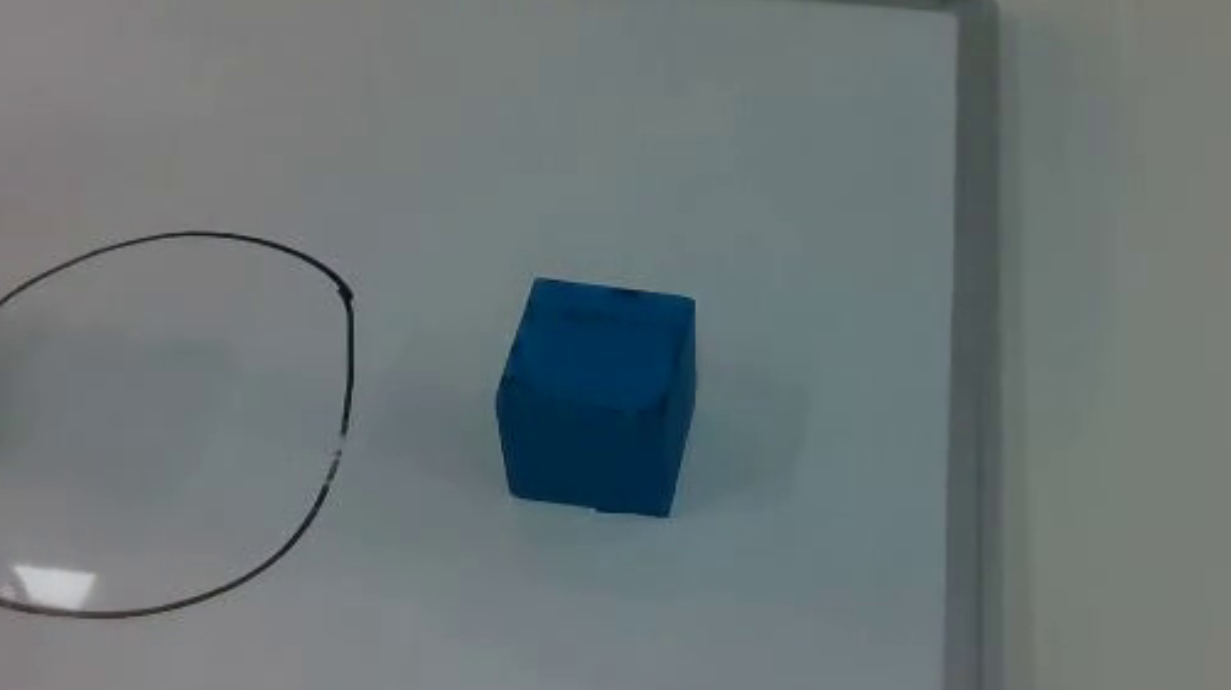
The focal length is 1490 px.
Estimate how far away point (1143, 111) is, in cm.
58.2
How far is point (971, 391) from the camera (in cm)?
48.6
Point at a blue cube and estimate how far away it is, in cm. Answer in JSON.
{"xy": [595, 394], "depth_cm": 41.7}
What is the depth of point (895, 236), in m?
0.531
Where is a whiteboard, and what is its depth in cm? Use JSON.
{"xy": [406, 136], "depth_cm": 56.4}
